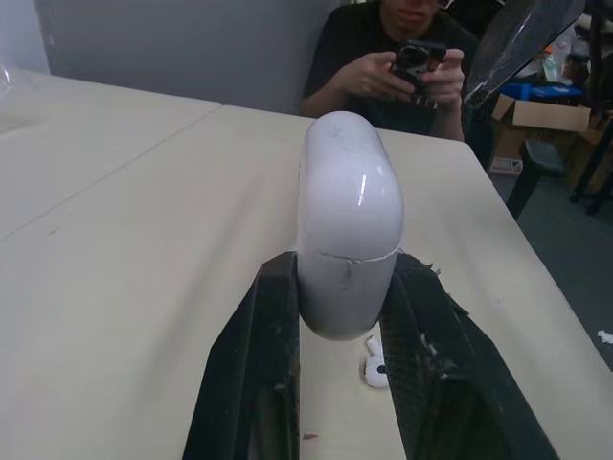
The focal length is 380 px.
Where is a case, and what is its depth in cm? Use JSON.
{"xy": [347, 212], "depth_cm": 6.9}
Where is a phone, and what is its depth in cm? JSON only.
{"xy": [402, 57], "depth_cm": 57.8}
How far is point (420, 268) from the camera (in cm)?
7.7
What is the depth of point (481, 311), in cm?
25.0
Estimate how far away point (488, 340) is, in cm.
6.4
